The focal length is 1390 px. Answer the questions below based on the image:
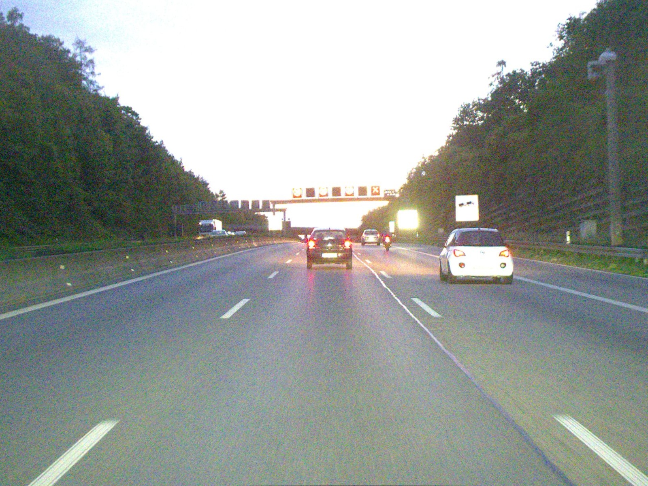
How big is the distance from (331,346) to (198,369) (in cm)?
304

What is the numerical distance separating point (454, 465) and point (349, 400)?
3230mm

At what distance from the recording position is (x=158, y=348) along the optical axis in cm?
1701

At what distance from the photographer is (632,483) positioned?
8163 millimetres

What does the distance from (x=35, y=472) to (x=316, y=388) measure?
4574 millimetres

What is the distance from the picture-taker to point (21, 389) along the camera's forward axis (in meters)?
12.9

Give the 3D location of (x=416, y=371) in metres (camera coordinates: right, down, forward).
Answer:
(0.95, 1.32, 14.24)

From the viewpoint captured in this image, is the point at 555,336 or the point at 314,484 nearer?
the point at 314,484

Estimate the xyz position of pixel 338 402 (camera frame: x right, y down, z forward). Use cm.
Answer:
(13, 136, 1187)

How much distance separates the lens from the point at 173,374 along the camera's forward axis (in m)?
14.2

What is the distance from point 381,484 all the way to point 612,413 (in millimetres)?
3708

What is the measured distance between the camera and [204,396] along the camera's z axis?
40.2 feet

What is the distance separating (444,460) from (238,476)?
1.39m

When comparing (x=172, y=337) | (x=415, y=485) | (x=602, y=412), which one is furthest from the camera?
(x=172, y=337)

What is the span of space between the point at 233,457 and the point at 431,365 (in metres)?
6.16

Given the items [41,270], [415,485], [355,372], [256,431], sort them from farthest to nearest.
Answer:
[41,270]
[355,372]
[256,431]
[415,485]

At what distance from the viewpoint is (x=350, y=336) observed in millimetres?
18711

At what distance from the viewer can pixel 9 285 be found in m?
25.7

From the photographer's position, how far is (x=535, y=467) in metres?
8.79

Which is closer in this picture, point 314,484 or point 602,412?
point 314,484

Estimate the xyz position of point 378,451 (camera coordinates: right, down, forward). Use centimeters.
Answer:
(37, 140, 936)

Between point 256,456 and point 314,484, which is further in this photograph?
point 256,456

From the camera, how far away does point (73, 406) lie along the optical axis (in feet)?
38.5
